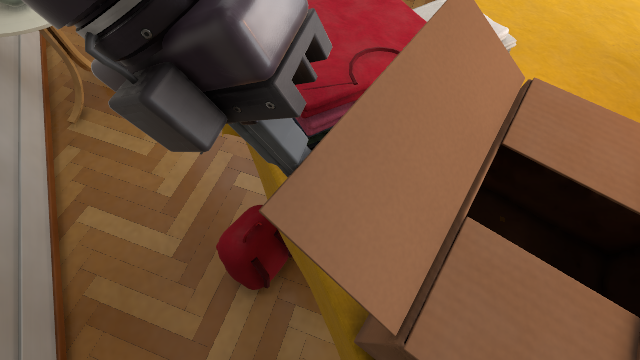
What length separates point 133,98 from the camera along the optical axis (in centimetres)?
10.9

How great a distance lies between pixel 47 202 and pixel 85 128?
42.6cm

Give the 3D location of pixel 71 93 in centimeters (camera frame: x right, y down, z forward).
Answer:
(-133.5, -46.5, 153.7)

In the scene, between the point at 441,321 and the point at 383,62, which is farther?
the point at 383,62

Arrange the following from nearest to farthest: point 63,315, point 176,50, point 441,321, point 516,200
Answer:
point 176,50 < point 441,321 < point 516,200 < point 63,315

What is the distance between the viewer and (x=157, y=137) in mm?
134

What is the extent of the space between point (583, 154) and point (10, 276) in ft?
4.720

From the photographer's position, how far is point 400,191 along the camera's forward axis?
0.759ft

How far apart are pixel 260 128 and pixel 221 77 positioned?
0.173 feet

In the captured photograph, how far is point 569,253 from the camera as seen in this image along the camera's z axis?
18.36 inches

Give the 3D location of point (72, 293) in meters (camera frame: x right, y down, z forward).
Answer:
(-0.924, 0.424, 1.068)

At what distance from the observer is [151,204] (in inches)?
49.31

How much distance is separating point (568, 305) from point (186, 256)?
47.30 inches

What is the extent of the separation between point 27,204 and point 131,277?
0.474 metres

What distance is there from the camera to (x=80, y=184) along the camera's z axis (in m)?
1.283

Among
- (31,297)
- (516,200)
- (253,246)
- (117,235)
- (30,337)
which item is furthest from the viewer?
(117,235)

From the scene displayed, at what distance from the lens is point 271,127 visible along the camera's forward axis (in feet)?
0.545

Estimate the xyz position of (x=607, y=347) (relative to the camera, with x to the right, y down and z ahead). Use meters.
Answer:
(0.210, 0.122, 0.209)

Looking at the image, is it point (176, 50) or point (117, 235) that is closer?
point (176, 50)

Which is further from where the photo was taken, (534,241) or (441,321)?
(534,241)

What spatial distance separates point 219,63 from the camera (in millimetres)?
106

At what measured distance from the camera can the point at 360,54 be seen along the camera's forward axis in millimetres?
474

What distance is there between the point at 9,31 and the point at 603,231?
1.744m
